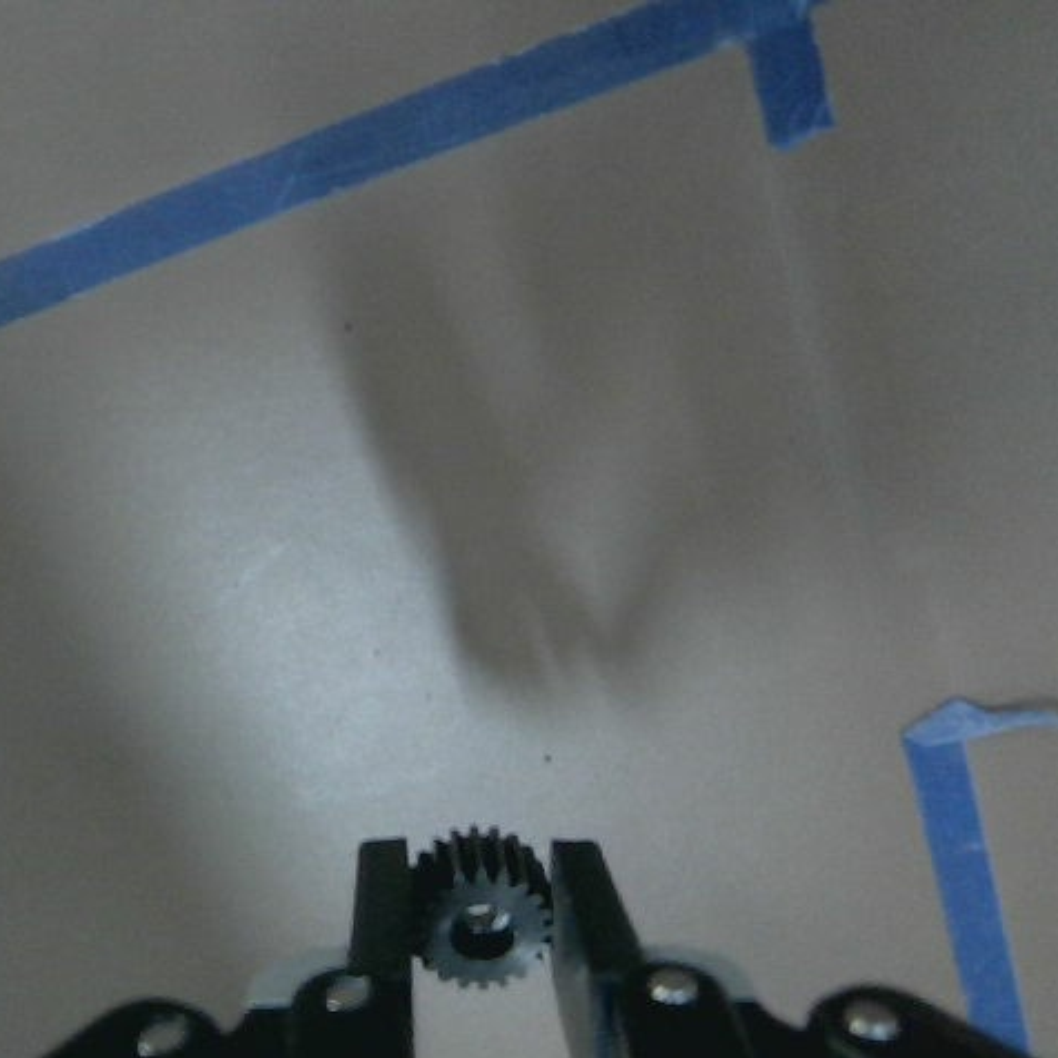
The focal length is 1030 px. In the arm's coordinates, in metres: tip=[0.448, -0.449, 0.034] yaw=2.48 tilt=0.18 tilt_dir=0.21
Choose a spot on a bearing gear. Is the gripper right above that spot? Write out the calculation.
Bearing gear: at (483, 890)
Where the gripper would land: (478, 905)
Gap right in the picture ~ 0.001 m
Gap up in the picture ~ 0.011 m
Picture right, in the arm's axes = (cos(yaw), sin(yaw)) = (cos(2.48), sin(2.48)) = (-0.789, 0.614)
Picture up, in the arm's axes = (-sin(yaw), cos(yaw)) = (-0.614, -0.789)
Move = gap right * picture right + gap up * picture up = 0.001 * (-0.789, 0.614) + 0.011 * (-0.614, -0.789) = (-0.008, -0.008) m
Goal = tip + move = (0.448, -0.449) + (-0.008, -0.008) = (0.440, -0.457) m
Length of the move = sqrt((-0.008)**2 + (-0.008)**2) = 0.011 m
Lined up (within 0.02 m)? 0.011 < 0.02, so yes
